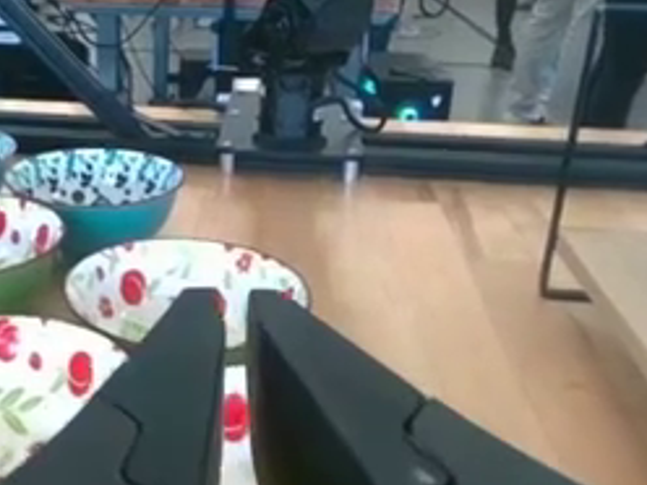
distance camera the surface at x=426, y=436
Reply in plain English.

The surface at x=426, y=436 is at a depth of 7.3 centimeters.

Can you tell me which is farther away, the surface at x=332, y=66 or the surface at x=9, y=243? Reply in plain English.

Between the surface at x=9, y=243 and the surface at x=332, y=66, the one that lies farther from the camera is the surface at x=332, y=66.

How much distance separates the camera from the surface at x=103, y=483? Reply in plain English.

Measured from the camera, the surface at x=103, y=483 is 6.0 centimeters away.

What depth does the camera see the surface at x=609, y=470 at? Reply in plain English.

The camera sees the surface at x=609, y=470 at a depth of 43.8 centimeters.

